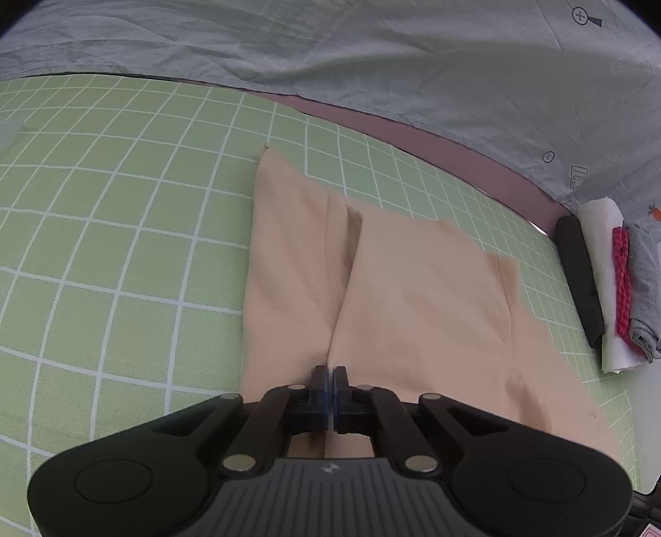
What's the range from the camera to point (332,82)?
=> 29cm
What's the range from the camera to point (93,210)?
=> 15cm
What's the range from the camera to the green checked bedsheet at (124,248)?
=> 15cm
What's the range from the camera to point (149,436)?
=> 6cm
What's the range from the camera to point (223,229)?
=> 19cm
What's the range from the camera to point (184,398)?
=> 13cm
